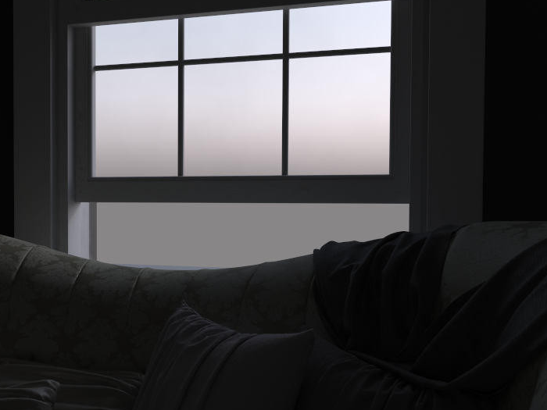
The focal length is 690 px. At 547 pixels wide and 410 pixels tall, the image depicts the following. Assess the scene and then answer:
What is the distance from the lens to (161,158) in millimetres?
2769

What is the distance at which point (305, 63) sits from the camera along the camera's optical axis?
2.61 m

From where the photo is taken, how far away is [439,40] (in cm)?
237

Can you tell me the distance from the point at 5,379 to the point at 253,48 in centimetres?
148

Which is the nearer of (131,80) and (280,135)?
(280,135)

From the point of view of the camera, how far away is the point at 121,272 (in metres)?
2.25

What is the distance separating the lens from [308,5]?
2.54m

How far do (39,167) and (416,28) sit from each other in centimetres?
156

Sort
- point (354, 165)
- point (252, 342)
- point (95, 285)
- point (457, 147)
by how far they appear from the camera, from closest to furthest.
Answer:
point (252, 342), point (95, 285), point (457, 147), point (354, 165)

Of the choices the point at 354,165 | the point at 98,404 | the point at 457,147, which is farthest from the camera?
the point at 354,165

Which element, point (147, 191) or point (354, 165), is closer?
point (354, 165)

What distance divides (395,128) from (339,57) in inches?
13.4

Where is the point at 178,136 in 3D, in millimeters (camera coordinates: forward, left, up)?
(2740, 376, 272)

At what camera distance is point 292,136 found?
262 centimetres

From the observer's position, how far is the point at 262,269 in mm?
2102

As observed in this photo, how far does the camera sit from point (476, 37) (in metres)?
2.34

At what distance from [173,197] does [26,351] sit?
33.7 inches

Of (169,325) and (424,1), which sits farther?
(424,1)

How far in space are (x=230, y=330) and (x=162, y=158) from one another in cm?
118

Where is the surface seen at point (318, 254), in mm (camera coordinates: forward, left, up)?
(2050, -132, -146)

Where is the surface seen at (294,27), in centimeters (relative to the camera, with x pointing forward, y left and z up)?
(262, -8, 66)

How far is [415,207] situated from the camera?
2416 millimetres

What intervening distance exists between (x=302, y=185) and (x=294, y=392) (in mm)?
1106
